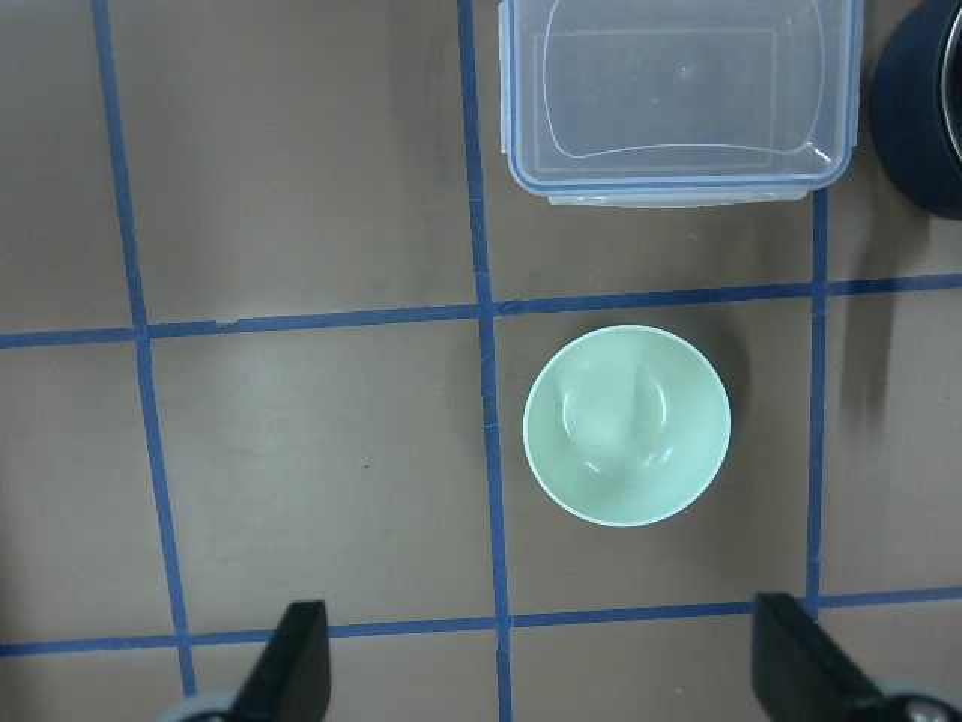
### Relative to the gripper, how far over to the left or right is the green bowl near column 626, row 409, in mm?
From here, 89 millimeters right.

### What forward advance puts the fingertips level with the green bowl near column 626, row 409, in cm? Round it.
The green bowl near column 626, row 409: 34 centimeters.

